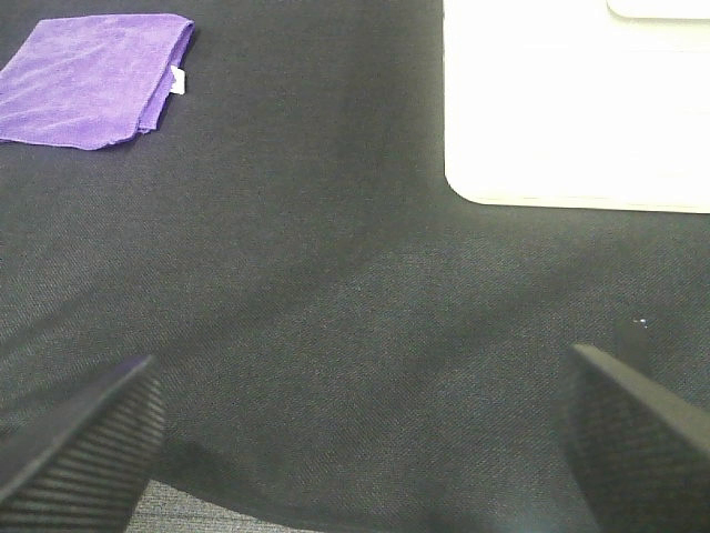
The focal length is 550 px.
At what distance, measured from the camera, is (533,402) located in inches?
13.40

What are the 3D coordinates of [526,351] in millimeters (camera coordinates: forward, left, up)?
(358, -110, -67)

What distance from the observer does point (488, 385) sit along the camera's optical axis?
0.35 meters

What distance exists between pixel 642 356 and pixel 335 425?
0.647 feet

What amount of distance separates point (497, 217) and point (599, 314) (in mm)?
98

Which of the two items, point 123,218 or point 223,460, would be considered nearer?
point 223,460

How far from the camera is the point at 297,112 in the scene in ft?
1.58

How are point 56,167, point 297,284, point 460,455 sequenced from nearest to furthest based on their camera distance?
point 460,455, point 297,284, point 56,167

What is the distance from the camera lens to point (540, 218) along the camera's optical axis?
1.352 ft

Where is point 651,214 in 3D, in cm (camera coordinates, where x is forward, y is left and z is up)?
(40.9, -21.6, 2.4)

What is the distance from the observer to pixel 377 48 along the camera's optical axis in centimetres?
52.2

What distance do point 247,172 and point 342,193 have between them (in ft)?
0.26

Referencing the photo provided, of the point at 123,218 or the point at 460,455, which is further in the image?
the point at 123,218

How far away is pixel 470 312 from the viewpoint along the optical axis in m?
0.37

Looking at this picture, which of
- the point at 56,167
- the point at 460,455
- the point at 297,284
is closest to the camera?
the point at 460,455

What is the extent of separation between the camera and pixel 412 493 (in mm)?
316

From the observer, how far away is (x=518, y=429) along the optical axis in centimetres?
33.2

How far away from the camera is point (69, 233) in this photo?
1.393 feet

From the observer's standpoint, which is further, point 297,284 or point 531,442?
point 297,284

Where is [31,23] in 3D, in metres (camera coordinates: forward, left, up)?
(0.565, 0.326, 0.225)

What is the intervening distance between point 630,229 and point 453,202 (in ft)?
0.42

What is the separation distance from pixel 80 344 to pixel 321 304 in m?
0.16
